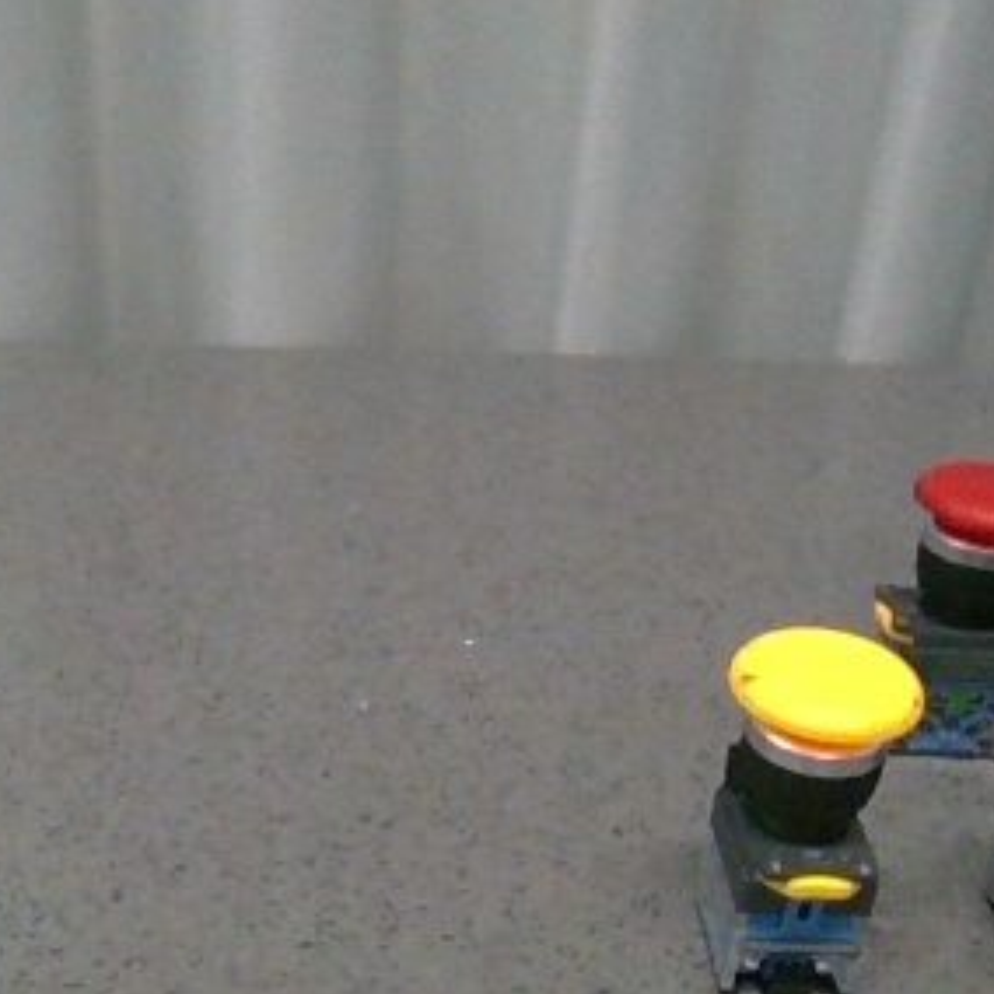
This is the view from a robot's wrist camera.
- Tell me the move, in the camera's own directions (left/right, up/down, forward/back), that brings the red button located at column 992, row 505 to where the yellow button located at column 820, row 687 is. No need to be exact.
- left: 7 cm, then down: 4 cm, then back: 7 cm
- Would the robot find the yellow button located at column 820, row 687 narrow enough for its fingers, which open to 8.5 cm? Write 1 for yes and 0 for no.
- 1
